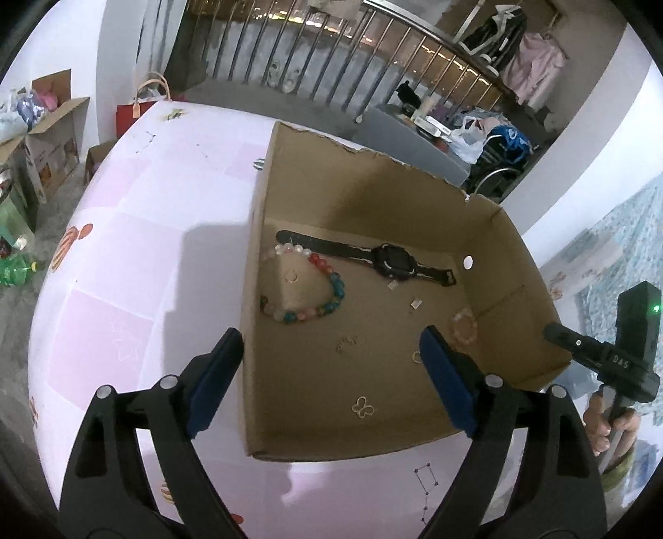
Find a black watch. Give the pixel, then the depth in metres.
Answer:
(389,258), 0.277 metres

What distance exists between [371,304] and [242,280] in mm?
125

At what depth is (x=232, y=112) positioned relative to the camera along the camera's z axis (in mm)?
384

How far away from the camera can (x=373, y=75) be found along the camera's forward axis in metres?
1.63

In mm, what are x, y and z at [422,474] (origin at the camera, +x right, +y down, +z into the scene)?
(81, 192, 164)

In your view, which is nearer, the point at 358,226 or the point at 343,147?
the point at 343,147

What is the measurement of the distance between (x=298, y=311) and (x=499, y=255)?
0.26m

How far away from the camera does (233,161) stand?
0.992 feet

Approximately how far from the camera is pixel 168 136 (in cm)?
28.5

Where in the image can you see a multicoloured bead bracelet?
[327,299]

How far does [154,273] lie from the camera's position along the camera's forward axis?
7.18 inches

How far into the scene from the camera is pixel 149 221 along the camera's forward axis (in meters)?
0.20

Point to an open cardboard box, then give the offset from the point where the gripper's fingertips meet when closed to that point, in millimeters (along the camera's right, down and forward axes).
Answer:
(373, 194), offset (40, -106, 120)

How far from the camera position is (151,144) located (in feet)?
0.87

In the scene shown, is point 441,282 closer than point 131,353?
No

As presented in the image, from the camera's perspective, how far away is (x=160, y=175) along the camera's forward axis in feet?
0.79

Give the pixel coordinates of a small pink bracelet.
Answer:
[463,327]

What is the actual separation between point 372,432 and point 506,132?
5.646 feet

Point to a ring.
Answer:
(416, 356)

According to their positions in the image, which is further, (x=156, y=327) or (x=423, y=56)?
(x=423, y=56)

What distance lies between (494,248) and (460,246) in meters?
0.06

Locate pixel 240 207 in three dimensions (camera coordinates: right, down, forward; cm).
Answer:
(-10.2, -6.4, 26.2)

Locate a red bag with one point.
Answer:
(132, 111)
